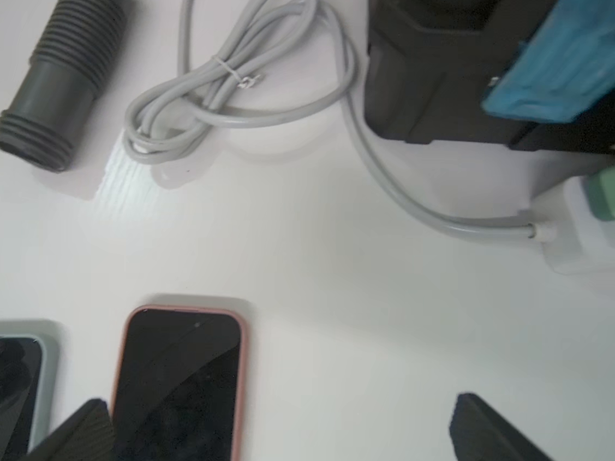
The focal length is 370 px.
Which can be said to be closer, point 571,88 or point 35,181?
point 571,88

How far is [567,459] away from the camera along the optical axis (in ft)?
0.725

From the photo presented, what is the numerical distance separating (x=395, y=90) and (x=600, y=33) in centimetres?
8.7

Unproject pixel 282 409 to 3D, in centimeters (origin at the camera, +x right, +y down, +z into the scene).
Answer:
(-1.6, 9.6, 21.8)

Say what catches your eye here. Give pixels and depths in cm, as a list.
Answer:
- pink phone [178, 415]: 20.4 cm

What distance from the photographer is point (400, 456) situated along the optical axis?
216 mm

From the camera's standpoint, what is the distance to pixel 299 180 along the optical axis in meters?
0.255

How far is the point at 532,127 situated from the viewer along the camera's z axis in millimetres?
230

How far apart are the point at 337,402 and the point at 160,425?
0.329ft

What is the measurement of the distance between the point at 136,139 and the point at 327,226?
0.445 feet

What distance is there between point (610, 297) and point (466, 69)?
6.76 inches

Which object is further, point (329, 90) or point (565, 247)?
point (329, 90)

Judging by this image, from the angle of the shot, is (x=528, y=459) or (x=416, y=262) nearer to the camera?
(x=528, y=459)

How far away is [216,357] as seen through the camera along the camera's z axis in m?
0.212

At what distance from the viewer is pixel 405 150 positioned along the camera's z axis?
0.263 meters

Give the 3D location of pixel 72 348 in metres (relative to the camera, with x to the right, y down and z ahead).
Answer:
(-0.146, 0.068, 0.220)

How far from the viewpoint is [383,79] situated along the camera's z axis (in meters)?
0.207

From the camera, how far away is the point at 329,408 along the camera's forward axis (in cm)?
22.0
